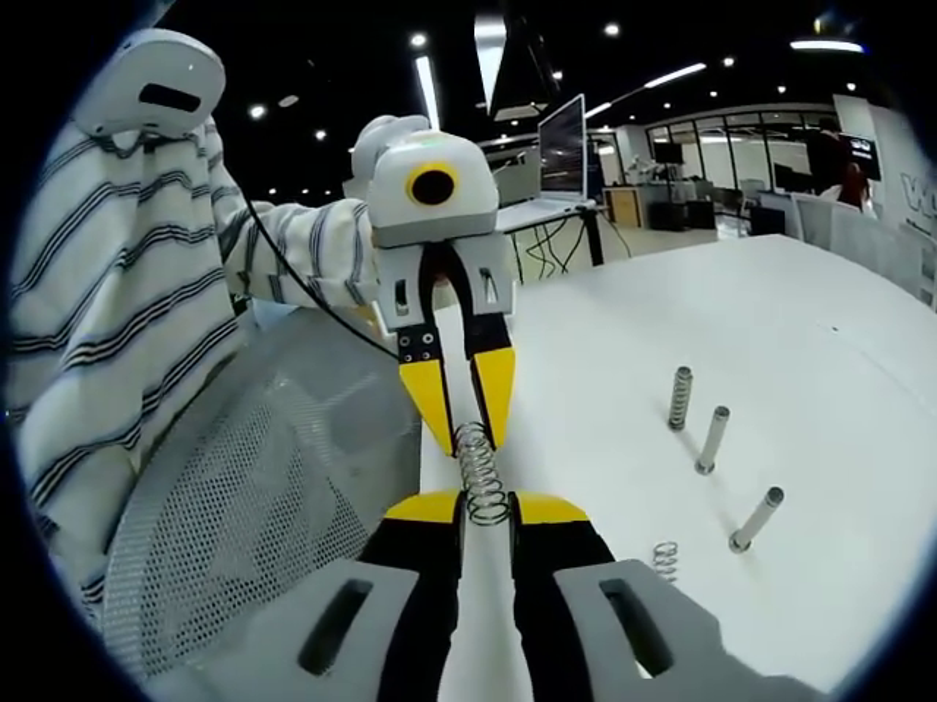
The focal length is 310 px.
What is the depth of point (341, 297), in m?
0.28
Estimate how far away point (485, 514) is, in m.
0.12
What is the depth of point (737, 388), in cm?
23.3
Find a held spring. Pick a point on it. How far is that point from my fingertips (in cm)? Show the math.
Where the fingertips would meet: pixel (490, 498), depth ≈ 12.5 cm
Held spring: pixel (480, 471), depth ≈ 12.6 cm
Ahead = object depth − fingertip depth = 12.6 − 12.5 = 0.1 cm
Right of the fingertips ≈ -0.4 cm
Down from the fingertips ≈ -1.3 cm
Straight-line distance = √(ahead² + right² + down²) = √(0.1² + (-0.4)² + (-1.3)²) = 1.4 cm
